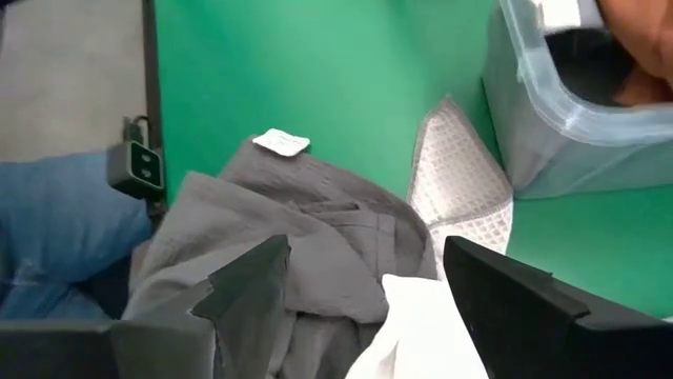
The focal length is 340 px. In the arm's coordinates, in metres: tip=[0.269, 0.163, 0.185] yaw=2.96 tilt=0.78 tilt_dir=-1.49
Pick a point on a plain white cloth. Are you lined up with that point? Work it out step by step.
Plain white cloth: pixel (410, 326)
Going straight down, the gripper lands at: (403, 292)
Error right in the image ≈ 0.004 m
Error up in the image ≈ -0.022 m
Image right, in the arm's axes = (cos(yaw), sin(yaw)) = (cos(2.96), sin(2.96)) = (-0.984, 0.181)
Image up, in the arm's axes = (-sin(yaw), cos(yaw)) = (-0.181, -0.984)
Move = error right · image right + error up · image up = 0.004 · (-0.984, 0.181) + (-0.022) · (-0.181, -0.984) = (0.000, 0.022) m
New position = tip + move = (0.269, 0.163) + (0.000, 0.022) = (0.269, 0.185) m
Length of the move = √(0.000² + 0.022²) = 0.022 m
Lined up (within 0.02 m)? 0.022 ≥ 0.02, so no
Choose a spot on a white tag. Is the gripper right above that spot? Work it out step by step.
White tag: pixel (281, 142)
Going straight down, the gripper lands at: (403, 292)
Error right in the image ≈ -0.113 m
Error up in the image ≈ 0.152 m
Image right, in the arm's axes = (cos(yaw), sin(yaw)) = (cos(2.96), sin(2.96)) = (-0.984, 0.181)
Image up, in the arm's axes = (-sin(yaw), cos(yaw)) = (-0.181, -0.984)
Move = error right · image right + error up · image up = -0.113 · (-0.984, 0.181) + 0.152 · (-0.181, -0.984) = (0.084, -0.170) m
New position = tip + move = (0.269, 0.163) + (0.084, -0.170) = (0.353, -0.007) m
Length of the move = √(0.084² + (-0.170)²) = 0.190 m
Lined up (within 0.02 m)? 0.190 ≥ 0.02, so no
